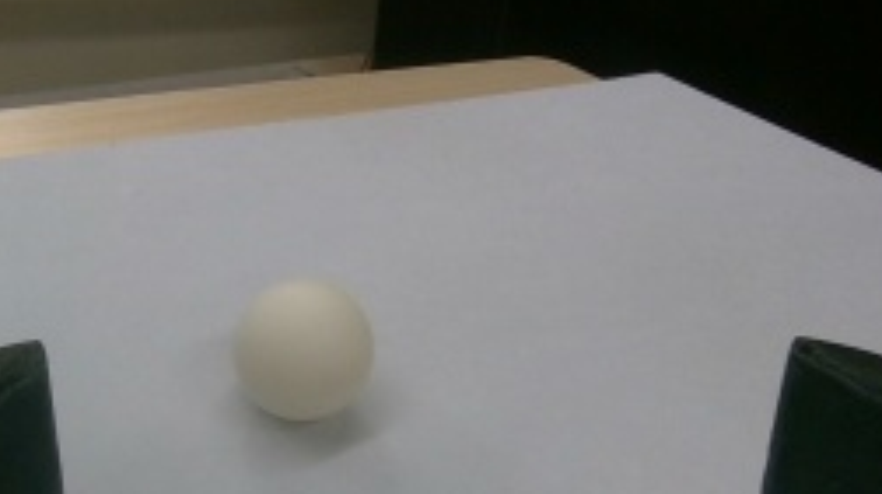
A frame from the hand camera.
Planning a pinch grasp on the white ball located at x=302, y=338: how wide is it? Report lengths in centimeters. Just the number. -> 3.7
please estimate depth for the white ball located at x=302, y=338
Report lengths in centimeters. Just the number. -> 20.1
